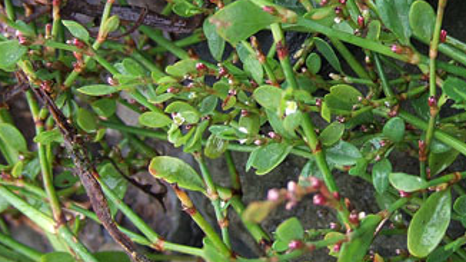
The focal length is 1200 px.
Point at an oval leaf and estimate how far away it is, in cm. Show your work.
Pixel: (429, 224)
Edge pixels: (413, 255), (446, 191)
Size in the image = sqrt((446 - 413)^2 + (255 - 191)^2) = 72 px
Physical size: about 1.7 cm
Distance = focal length * physical size / size in the image = 1200 * 1.7 / 72 = 28.3 cm
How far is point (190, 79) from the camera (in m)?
0.299
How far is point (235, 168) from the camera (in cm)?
34.4
